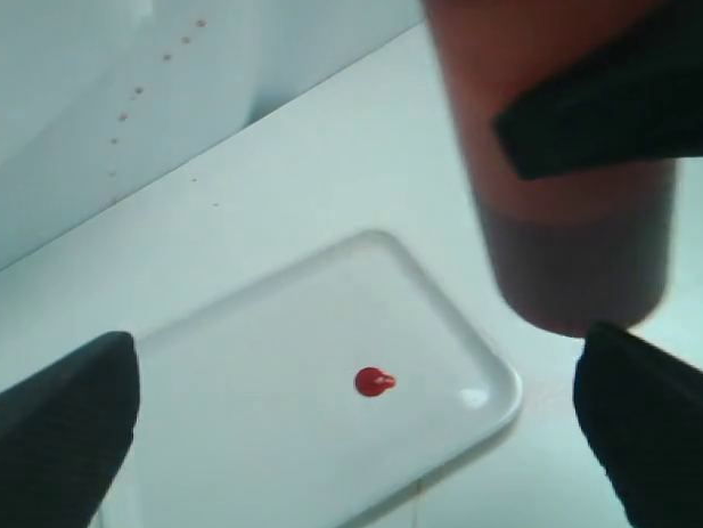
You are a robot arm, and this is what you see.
In camera coordinates, the spot at pixel column 424, row 382 has a depth of 0.361 m.
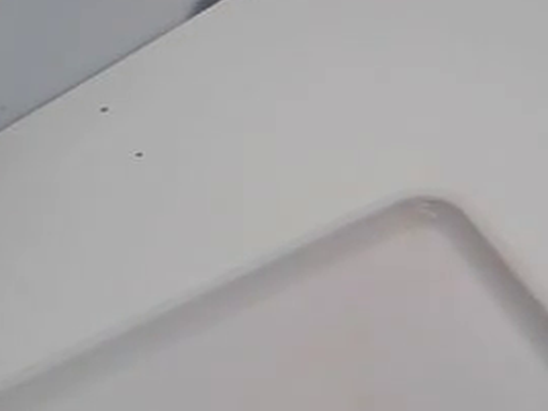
In camera coordinates, the spot at pixel column 41, row 301 has a depth of 0.475 m.
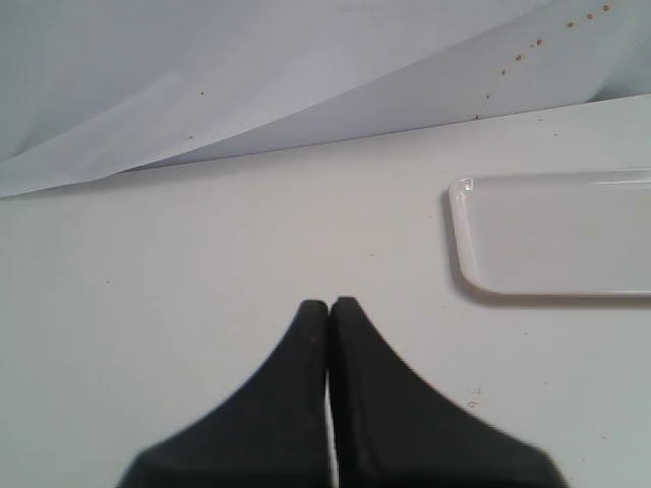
In camera coordinates, the spot at pixel column 292, row 101 has a depth of 0.611 m.
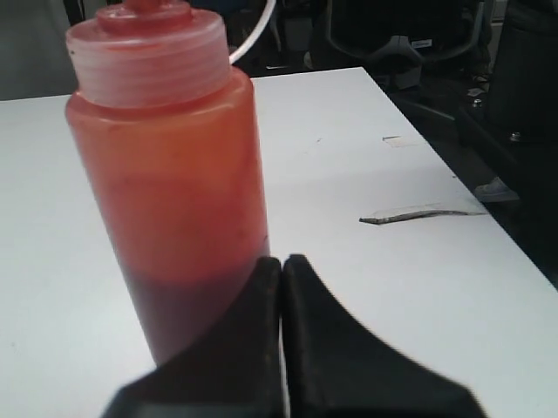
In camera coordinates, the spot at pixel column 297, row 207 has a depth of 0.341 m.
